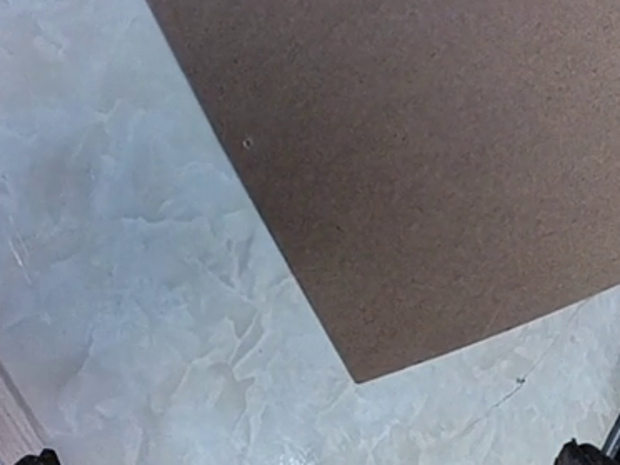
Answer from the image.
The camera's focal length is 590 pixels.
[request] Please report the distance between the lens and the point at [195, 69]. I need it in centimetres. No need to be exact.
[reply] approximately 25 centimetres
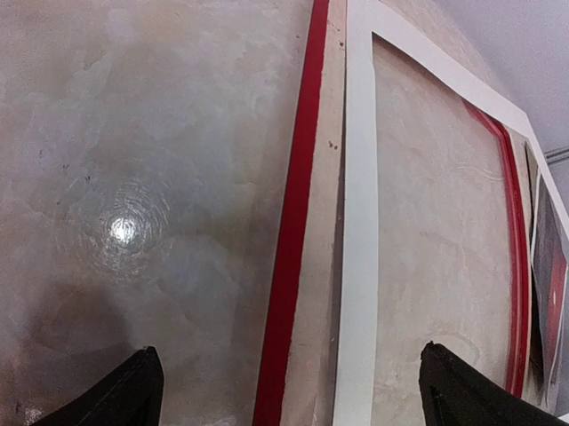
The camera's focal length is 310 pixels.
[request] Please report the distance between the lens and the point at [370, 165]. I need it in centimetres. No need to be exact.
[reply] approximately 18 centimetres
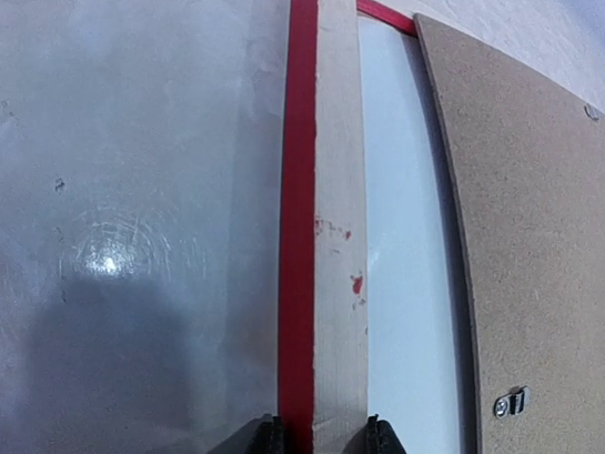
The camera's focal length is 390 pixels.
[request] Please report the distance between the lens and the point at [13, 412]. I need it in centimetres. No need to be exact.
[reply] approximately 7 centimetres
